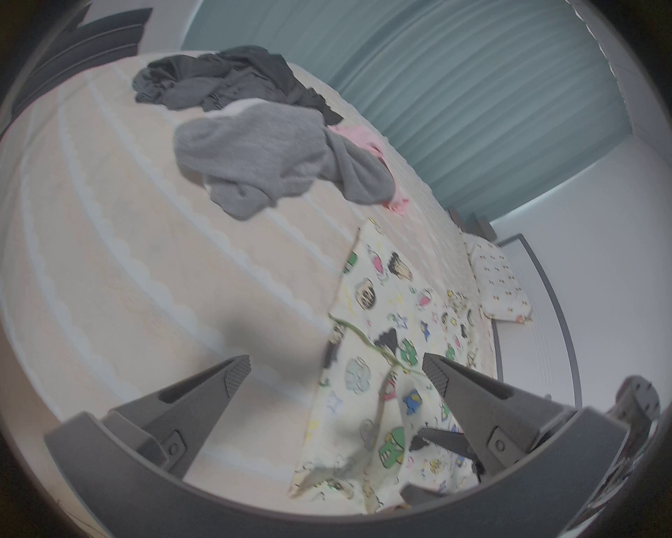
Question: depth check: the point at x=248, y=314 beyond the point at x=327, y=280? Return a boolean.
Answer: False

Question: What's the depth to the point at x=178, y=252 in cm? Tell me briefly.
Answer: The depth of the point at x=178, y=252 is 13.2 cm.

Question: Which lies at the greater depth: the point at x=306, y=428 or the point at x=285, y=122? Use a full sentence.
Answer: Of the point at x=306, y=428 and the point at x=285, y=122, the more remote from the camera is the point at x=285, y=122.

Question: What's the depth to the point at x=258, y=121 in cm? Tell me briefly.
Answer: The point at x=258, y=121 sits 15.3 cm from the camera.

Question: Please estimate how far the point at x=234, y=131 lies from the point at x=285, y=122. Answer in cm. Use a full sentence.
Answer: As the crow flies, the point at x=234, y=131 to the point at x=285, y=122 is 6.1 cm.

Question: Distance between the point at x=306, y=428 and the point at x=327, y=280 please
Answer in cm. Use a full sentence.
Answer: The point at x=306, y=428 and the point at x=327, y=280 are 16.6 cm apart.

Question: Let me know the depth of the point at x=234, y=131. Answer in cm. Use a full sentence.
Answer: The camera sees the point at x=234, y=131 at a depth of 14.3 cm.

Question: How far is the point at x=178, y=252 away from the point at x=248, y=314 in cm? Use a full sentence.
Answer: distance from the point at x=178, y=252 to the point at x=248, y=314 is roughly 8.8 cm

